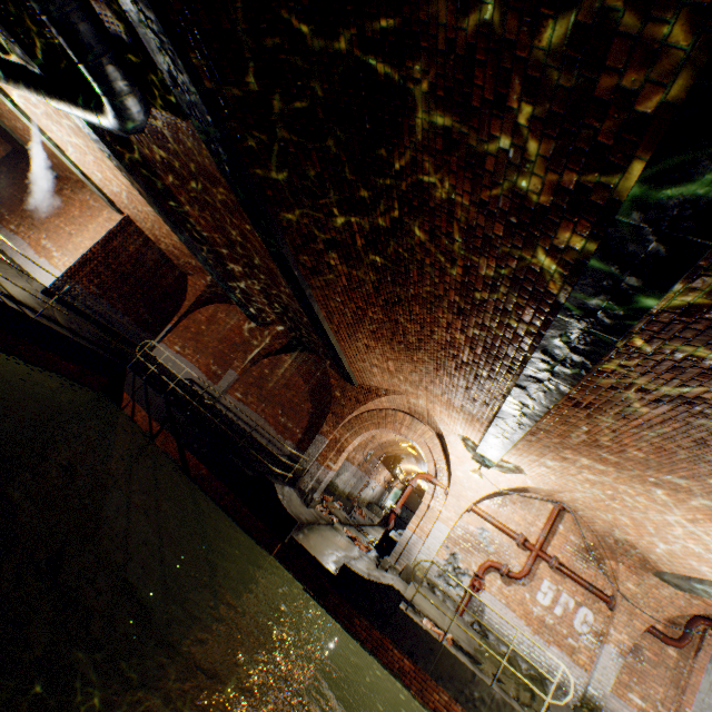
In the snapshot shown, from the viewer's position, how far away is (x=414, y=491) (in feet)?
99.6

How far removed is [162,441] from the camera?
1203cm

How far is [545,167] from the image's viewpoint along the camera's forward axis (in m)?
2.67

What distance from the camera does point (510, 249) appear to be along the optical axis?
3561 mm

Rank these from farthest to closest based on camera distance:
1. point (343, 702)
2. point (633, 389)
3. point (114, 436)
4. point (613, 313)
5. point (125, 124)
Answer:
point (114, 436), point (343, 702), point (125, 124), point (633, 389), point (613, 313)

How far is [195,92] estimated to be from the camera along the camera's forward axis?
410 cm

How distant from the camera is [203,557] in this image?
1020 centimetres

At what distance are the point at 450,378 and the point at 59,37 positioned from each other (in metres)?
7.94

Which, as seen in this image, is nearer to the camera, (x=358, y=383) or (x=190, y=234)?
(x=190, y=234)

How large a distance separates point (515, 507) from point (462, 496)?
1.69 metres

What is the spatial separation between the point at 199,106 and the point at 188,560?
1109cm

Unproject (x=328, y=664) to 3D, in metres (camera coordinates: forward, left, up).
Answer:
(8.61, 0.66, -7.47)

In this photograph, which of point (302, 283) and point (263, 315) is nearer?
point (302, 283)

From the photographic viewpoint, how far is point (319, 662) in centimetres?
866

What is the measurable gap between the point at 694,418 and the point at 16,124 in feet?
67.5

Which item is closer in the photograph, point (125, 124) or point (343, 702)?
point (125, 124)

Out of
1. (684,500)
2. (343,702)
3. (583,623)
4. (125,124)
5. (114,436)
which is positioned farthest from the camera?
(114,436)

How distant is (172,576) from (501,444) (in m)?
9.73

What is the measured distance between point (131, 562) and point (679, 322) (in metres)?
13.6

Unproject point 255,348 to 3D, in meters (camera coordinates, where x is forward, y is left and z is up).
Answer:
(15.09, 4.27, 0.31)

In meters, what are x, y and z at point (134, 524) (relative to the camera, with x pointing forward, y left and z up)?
(10.99, 6.85, -5.20)

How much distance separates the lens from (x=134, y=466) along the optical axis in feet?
38.8

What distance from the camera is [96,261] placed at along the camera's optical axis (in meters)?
13.1
